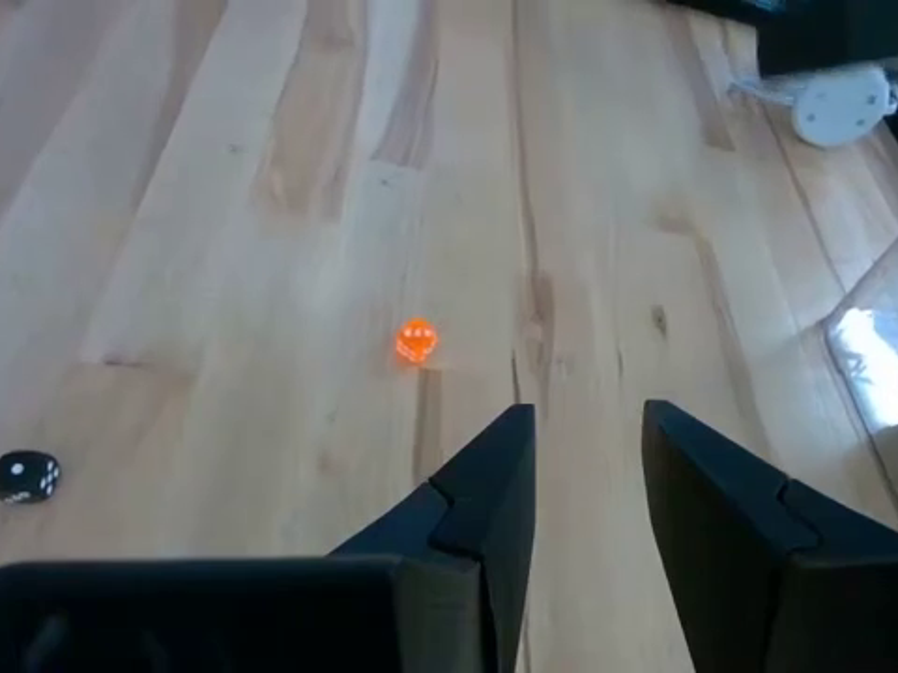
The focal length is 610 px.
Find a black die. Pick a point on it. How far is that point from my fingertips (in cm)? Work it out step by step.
Where the fingertips would meet: at (600, 439), depth ≈ 10.9 cm
Black die: at (25, 475), depth ≈ 19.6 cm
Forward = object depth - fingertip depth = 19.6 - 10.9 = 8.7 cm
Right of the fingertips ≈ -17.7 cm
Down from the fingertips ≈ 2.7 cm
Total distance = √(forward² + right² + down²) = √(8.7² + (-17.7)² + 2.7²) = 19.9 cm
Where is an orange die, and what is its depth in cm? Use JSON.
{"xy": [416, 337], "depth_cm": 26.7}
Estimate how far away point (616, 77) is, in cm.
45.9
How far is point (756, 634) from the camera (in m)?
0.068
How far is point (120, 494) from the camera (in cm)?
21.1
